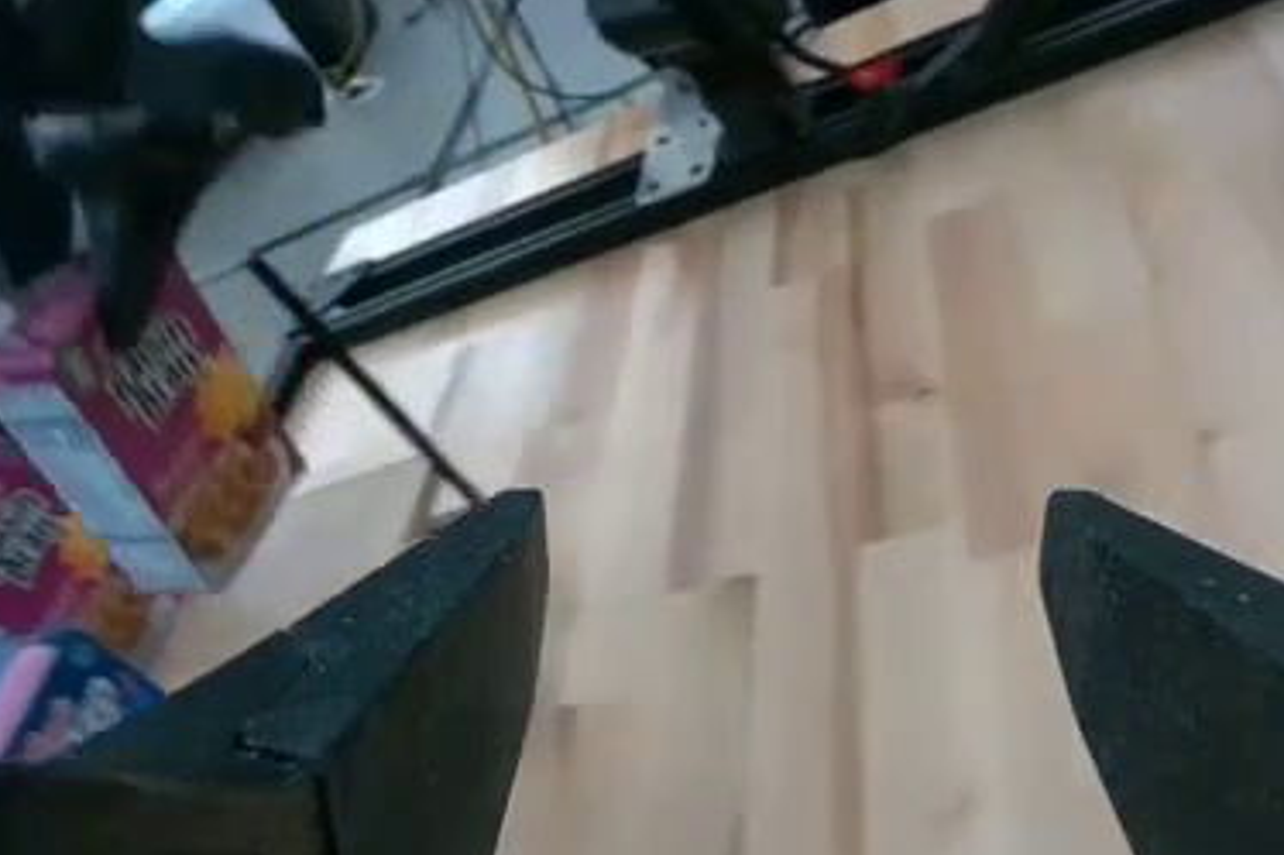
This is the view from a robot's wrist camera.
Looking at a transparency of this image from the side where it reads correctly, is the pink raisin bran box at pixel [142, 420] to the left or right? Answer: left
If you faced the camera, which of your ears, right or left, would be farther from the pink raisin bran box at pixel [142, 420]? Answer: left
